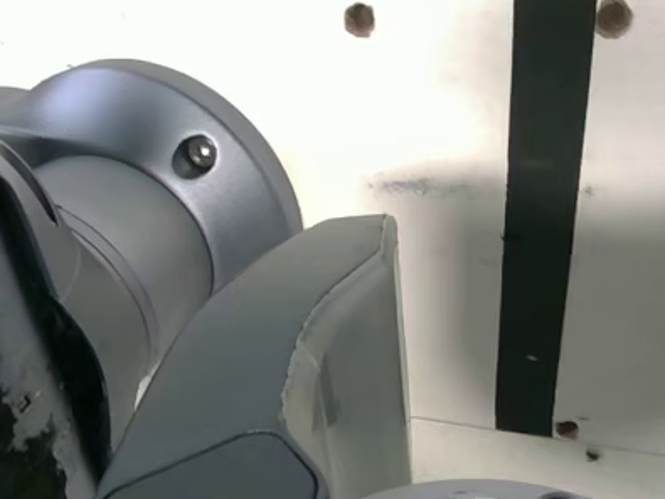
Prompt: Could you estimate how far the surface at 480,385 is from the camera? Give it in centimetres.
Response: 22.2 centimetres

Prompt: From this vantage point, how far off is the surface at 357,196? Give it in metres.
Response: 0.202 metres

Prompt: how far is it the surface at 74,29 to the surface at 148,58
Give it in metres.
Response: 0.024 metres

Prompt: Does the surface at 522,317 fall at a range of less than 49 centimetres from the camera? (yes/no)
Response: Yes

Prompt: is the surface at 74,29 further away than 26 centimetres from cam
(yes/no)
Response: No

